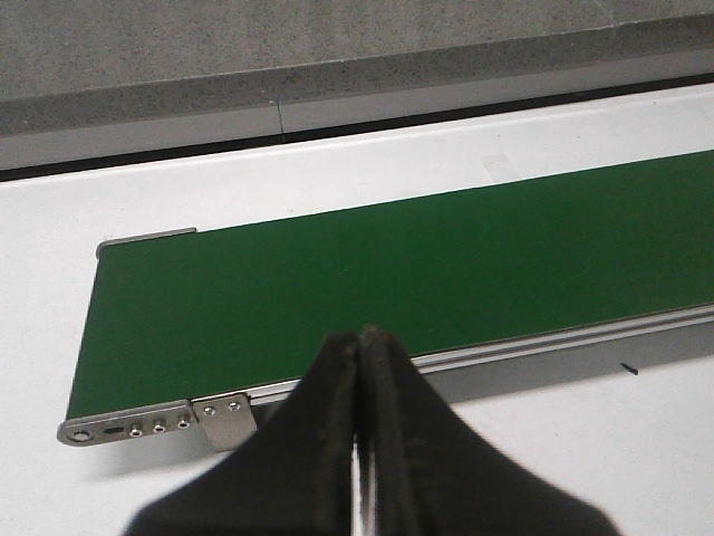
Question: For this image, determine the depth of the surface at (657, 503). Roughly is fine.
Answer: 35 cm

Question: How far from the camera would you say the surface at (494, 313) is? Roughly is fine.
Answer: 37 cm

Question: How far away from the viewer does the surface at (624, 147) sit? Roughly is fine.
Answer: 60 cm

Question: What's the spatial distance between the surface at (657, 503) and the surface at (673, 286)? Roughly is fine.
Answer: 14 cm

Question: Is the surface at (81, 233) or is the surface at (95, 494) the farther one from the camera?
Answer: the surface at (81, 233)

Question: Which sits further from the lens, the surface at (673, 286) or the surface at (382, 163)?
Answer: the surface at (382, 163)

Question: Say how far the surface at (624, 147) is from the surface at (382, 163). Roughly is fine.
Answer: 26 cm

